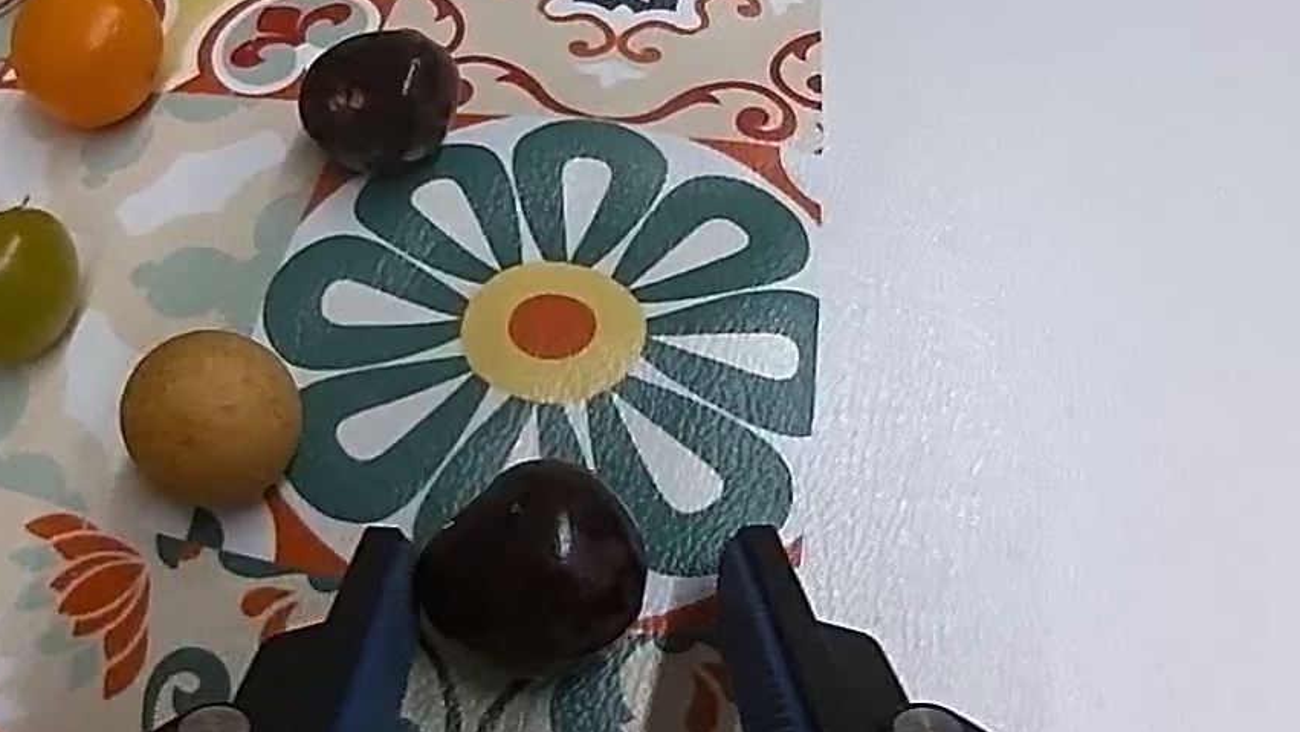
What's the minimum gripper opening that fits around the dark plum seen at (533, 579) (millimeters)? 27 mm
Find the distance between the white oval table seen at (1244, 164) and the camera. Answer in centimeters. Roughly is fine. 17 cm
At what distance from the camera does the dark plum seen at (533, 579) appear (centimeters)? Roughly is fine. 11 cm
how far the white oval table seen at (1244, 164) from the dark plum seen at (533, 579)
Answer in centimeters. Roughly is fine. 18 cm
